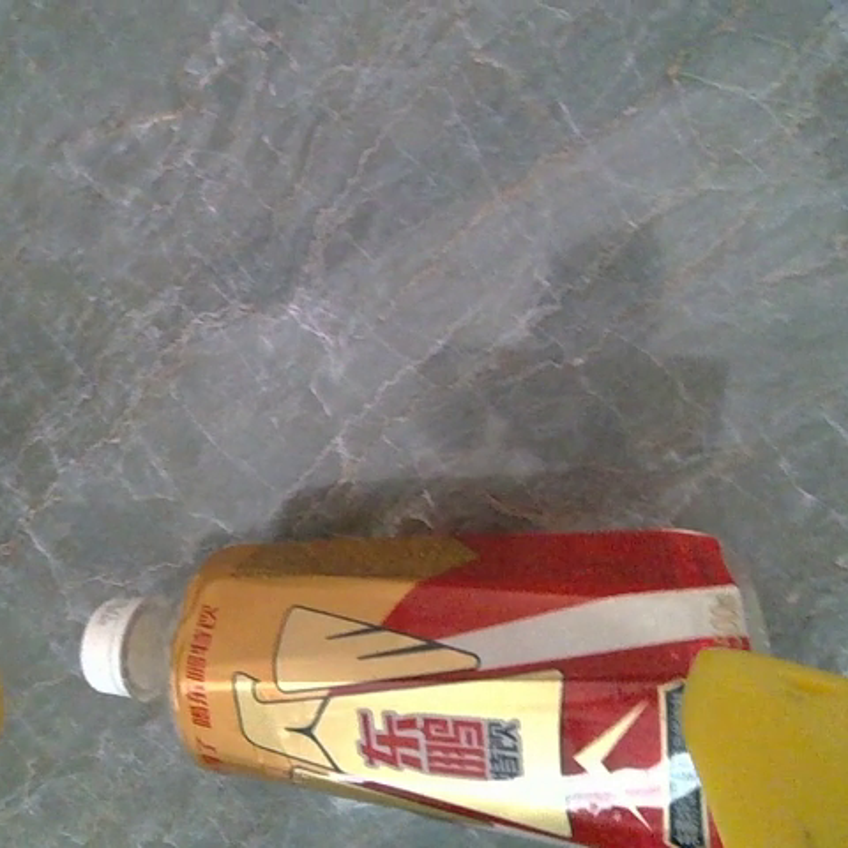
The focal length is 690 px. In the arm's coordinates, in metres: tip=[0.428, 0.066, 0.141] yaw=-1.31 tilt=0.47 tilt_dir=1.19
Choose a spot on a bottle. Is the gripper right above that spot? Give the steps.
Bottle: at (492, 681)
Spot straight below the gripper: (497, 469)
Error right in the image ≈ 0.010 m
Error up in the image ≈ -0.031 m
Image right, in the arm's axes = (cos(yaw), sin(yaw)) = (cos(-1.31), sin(-1.31)) = (0.258, -0.966)
Image up, in the arm's axes = (-sin(yaw), cos(yaw)) = (0.966, 0.258)
Move = error right × image right + error up × image up = 0.010 × (0.258, -0.966) + (-0.031) × (0.966, 0.258) = (-0.027, -0.018) m
Target = tip + move = (0.428, 0.066) + (-0.027, -0.018) = (0.401, 0.048) m
Distance to move = √((-0.027)² + (-0.018)²) = 0.032 m
Lined up (within 0.02 m)? 0.032 ≥ 0.02, so no
